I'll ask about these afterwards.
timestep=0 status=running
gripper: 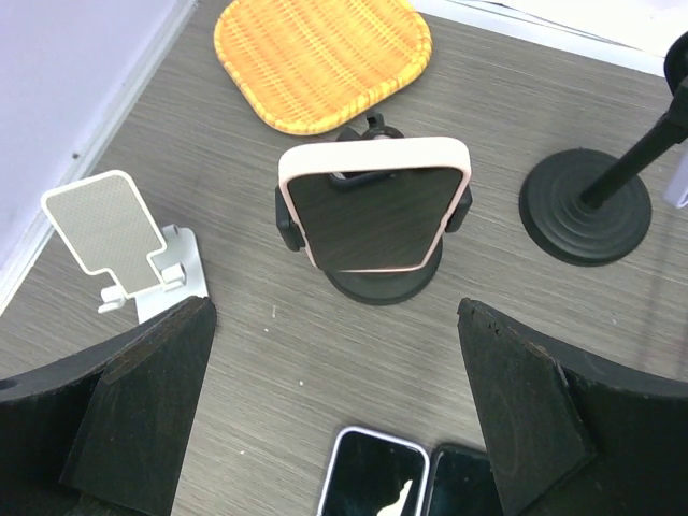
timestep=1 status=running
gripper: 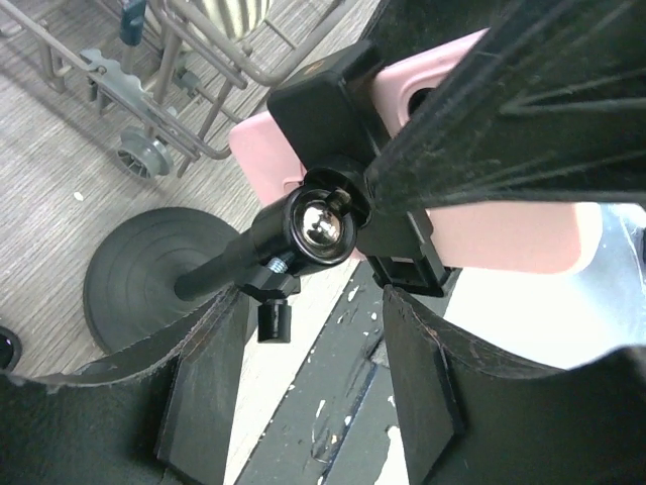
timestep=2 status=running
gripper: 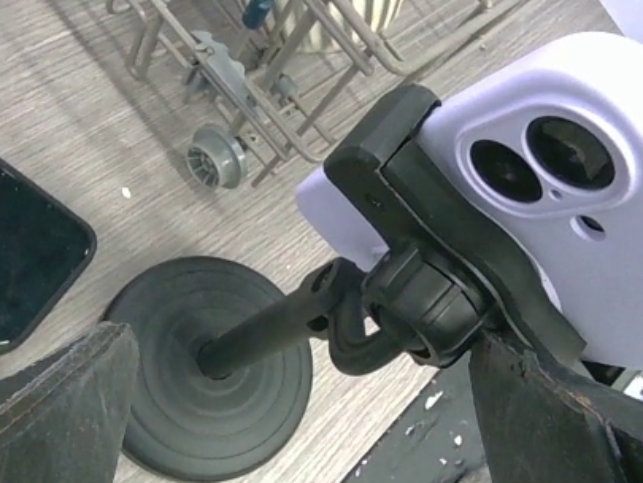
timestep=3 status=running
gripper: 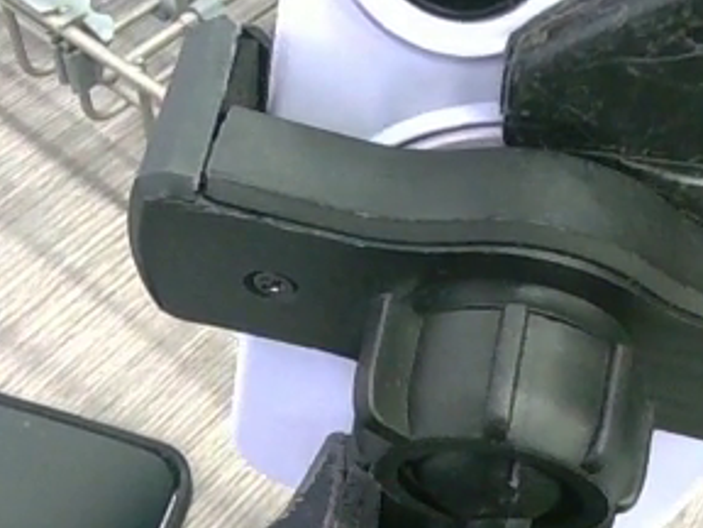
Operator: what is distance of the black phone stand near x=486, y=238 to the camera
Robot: 8.5 centimeters
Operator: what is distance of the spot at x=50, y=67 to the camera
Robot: 38.6 centimeters
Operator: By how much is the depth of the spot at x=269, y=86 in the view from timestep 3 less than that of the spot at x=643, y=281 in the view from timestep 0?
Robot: 26.2 centimeters
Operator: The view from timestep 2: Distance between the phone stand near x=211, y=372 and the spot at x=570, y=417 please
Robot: 22.2 centimeters
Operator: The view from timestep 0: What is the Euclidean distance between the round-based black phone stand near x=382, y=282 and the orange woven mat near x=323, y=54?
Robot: 26.1 centimeters
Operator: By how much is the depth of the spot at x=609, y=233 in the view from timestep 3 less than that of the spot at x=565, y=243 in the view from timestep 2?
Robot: 4.0 centimeters
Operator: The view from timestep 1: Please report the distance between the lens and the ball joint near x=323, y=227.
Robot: 11.6 centimeters
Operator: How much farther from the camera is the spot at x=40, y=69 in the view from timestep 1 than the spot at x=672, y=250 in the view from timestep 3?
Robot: 15.8 centimeters
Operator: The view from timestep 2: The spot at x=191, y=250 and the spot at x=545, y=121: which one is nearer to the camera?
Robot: The spot at x=545, y=121
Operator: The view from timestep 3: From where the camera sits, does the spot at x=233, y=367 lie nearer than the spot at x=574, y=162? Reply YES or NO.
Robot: NO
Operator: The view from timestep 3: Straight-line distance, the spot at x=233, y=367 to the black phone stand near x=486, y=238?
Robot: 23.8 centimeters
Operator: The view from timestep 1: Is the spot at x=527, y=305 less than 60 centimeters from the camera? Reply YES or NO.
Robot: YES
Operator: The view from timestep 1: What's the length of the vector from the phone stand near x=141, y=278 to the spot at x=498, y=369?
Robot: 22.6 centimeters
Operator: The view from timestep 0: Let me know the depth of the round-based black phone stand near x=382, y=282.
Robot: 36.4 centimeters
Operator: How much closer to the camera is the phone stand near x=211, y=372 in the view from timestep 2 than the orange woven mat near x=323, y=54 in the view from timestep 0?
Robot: 15.8 centimeters
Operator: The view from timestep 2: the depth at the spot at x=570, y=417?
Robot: 9.2 centimeters
